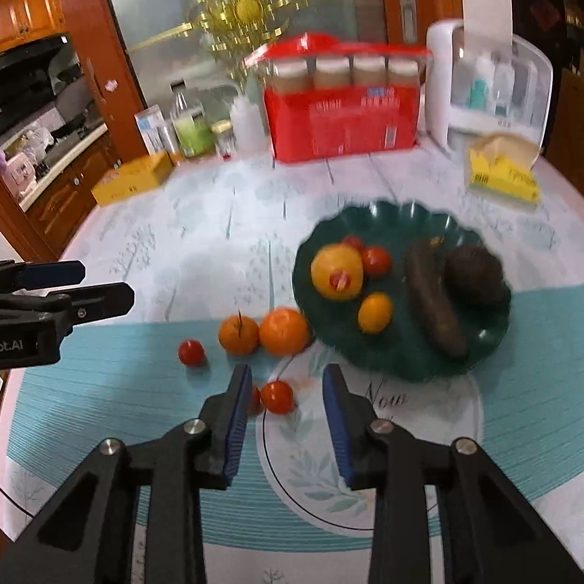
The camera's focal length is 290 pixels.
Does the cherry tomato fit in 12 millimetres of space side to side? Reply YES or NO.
NO
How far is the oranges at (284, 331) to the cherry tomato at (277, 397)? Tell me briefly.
~57 millimetres
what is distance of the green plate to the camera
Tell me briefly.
About 219 millimetres from the camera.
